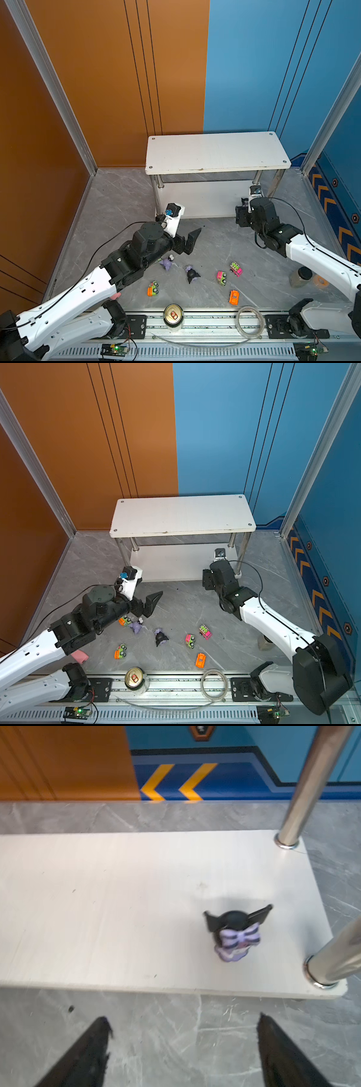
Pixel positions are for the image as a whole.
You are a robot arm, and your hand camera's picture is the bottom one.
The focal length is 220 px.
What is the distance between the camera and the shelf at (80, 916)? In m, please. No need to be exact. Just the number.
0.25
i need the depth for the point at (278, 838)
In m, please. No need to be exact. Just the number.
0.28
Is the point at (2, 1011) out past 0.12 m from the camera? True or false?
true
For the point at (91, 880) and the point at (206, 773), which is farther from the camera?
point at (206, 773)
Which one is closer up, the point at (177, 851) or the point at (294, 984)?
point at (294, 984)
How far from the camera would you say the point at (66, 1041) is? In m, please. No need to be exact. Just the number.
0.25
